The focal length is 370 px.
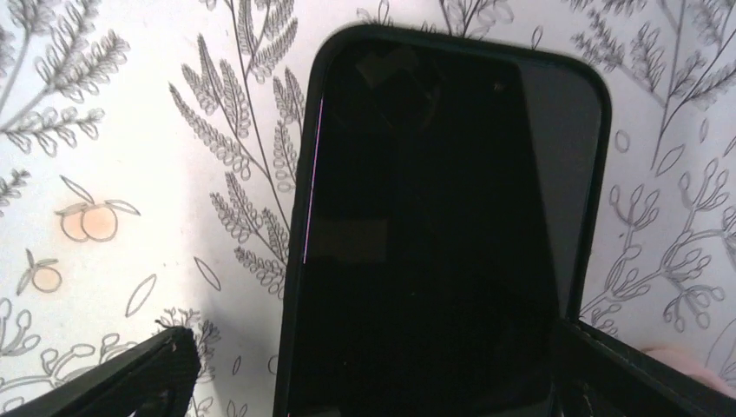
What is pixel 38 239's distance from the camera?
9.4cm

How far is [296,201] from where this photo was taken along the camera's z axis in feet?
0.325

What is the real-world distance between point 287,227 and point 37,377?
3.10 inches

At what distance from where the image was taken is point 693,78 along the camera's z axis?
107 mm

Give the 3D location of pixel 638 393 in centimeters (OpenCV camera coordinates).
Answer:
(4.7, 3.2, 6.5)

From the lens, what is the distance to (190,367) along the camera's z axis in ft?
0.307

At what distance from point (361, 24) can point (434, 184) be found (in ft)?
0.147

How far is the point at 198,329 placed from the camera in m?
0.103

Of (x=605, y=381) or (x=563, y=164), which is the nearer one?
(x=605, y=381)

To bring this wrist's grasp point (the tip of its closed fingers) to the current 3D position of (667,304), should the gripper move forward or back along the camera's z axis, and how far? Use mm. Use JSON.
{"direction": "forward", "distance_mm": 24}

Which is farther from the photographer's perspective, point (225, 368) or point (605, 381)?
point (225, 368)

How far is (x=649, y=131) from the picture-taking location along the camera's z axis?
108 millimetres

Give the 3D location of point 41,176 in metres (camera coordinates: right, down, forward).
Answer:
(-0.081, -0.009, 0.091)

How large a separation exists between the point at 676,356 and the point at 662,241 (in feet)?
0.131

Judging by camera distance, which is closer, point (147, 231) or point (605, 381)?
point (605, 381)

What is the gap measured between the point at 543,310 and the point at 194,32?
122mm

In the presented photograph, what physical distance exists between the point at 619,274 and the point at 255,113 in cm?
11.8

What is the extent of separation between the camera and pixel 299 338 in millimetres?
105

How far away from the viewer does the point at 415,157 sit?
0.098m

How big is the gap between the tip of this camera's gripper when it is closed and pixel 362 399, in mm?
25

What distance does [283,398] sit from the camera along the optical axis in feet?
0.353

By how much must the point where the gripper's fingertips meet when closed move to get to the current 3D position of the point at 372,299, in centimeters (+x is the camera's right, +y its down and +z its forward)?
(-0.1, -1.0, 0.8)

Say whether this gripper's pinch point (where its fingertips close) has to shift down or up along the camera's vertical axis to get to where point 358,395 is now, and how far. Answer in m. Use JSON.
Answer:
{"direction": "down", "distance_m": 0.020}

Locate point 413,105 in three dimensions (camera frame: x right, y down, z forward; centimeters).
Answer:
(1.1, -2.7, 9.6)
